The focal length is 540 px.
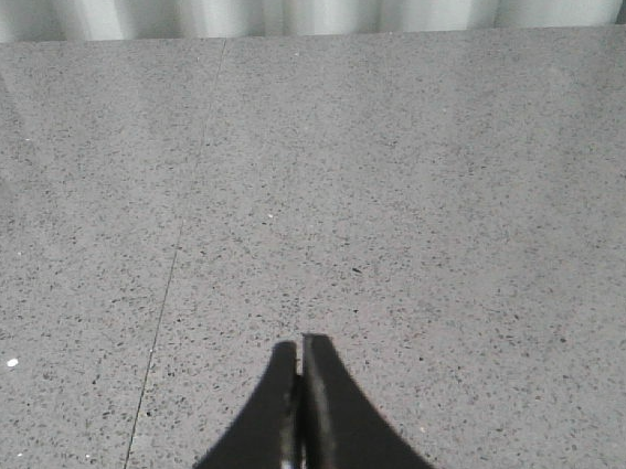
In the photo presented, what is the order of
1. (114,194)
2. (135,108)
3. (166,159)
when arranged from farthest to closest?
(135,108) > (166,159) > (114,194)

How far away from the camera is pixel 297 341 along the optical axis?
0.319m

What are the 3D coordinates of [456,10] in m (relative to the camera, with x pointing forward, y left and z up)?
(0.620, -0.161, 0.252)

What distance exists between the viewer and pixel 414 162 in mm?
445

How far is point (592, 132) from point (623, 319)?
0.671 ft

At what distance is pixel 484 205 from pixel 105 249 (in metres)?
0.274

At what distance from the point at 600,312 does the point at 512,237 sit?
0.073 m

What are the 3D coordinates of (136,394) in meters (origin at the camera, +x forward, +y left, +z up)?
(0.295, 0.096, -0.087)

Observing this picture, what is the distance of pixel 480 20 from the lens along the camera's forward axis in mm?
643

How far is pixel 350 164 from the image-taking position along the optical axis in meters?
0.443

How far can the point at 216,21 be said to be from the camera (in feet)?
2.077

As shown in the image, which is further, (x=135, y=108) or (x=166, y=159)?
(x=135, y=108)

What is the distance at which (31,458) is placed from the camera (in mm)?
270

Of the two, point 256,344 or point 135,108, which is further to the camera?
point 135,108

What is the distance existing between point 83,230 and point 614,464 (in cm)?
35.1

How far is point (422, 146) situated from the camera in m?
0.462

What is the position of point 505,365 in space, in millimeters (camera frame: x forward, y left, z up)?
(308, -106, -73)

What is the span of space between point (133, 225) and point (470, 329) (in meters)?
0.242

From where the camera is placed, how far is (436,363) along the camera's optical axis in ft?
1.013

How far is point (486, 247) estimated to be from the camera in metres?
0.374

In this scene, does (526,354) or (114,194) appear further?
(114,194)

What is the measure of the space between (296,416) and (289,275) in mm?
271

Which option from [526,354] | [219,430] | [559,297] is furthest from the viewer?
[559,297]
